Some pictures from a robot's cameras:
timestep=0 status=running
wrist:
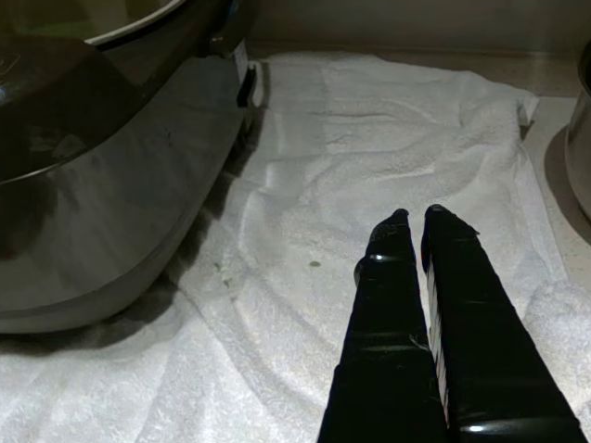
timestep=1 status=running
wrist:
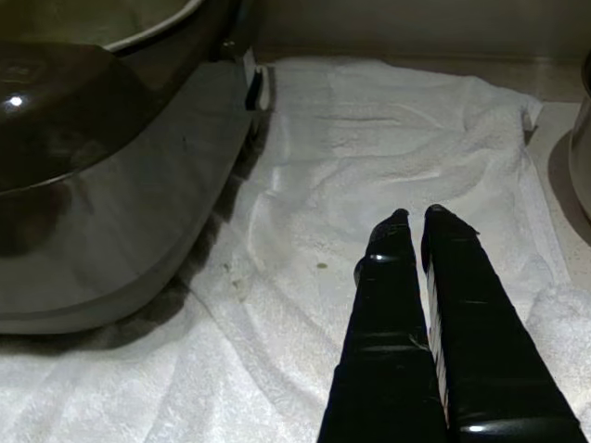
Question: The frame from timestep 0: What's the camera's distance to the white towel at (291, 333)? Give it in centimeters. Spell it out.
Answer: forty-one centimetres

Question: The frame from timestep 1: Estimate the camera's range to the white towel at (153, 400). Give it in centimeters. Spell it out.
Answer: thirty-nine centimetres

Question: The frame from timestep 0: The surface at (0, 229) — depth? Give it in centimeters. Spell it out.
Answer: thirty-four centimetres

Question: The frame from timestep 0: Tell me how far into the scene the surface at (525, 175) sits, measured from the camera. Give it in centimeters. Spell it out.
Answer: fifty-three centimetres

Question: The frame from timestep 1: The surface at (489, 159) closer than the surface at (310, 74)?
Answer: yes

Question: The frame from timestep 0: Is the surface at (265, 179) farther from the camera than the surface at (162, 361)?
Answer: yes

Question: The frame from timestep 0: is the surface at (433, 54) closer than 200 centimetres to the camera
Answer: yes

